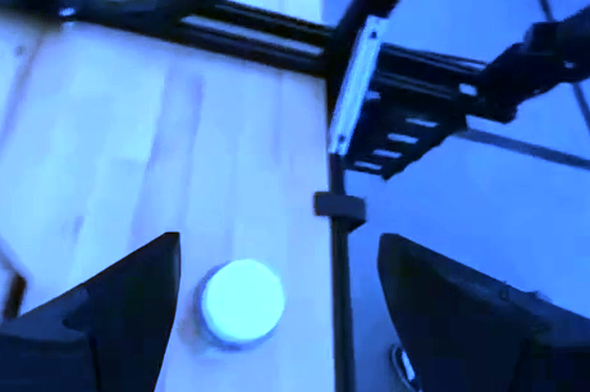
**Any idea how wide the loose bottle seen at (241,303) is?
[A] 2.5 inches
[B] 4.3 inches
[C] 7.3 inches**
A

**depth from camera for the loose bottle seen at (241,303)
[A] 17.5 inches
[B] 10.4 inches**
B

